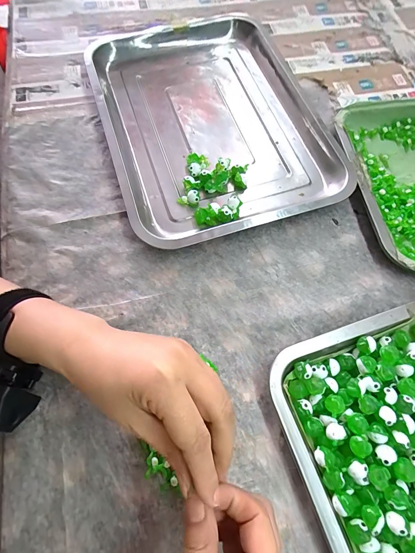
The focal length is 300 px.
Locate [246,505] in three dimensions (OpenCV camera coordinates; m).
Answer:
(0.023, 0.135, 0.175)

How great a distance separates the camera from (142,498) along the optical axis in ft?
0.780

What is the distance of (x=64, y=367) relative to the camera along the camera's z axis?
0.660ft

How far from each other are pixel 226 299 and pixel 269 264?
0.064 meters

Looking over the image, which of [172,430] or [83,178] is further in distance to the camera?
[83,178]

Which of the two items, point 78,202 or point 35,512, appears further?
point 78,202

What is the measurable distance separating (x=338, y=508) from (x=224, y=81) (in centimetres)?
50.1

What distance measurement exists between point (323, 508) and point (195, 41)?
0.567 meters

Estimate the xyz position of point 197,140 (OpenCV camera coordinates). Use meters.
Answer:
(-0.014, -0.178, 0.389)

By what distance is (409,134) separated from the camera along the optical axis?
15.50 inches

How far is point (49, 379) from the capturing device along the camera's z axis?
0.275 m

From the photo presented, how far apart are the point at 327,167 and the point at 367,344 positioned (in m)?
0.217

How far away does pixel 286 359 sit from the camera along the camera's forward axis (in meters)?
0.266

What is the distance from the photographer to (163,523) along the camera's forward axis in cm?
23.2

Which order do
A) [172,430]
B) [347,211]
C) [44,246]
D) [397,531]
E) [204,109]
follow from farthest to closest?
1. [204,109]
2. [347,211]
3. [44,246]
4. [397,531]
5. [172,430]

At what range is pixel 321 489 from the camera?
22.8cm

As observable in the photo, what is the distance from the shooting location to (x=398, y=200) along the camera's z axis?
347mm

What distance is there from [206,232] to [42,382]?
0.209 m

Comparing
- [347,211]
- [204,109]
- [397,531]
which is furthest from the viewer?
[204,109]

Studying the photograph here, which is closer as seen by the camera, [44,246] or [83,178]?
[44,246]

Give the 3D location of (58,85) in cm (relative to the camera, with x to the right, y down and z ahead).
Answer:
(-21.0, -27.1, 42.0)

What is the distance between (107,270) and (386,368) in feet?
0.916

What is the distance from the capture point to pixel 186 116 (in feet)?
1.301
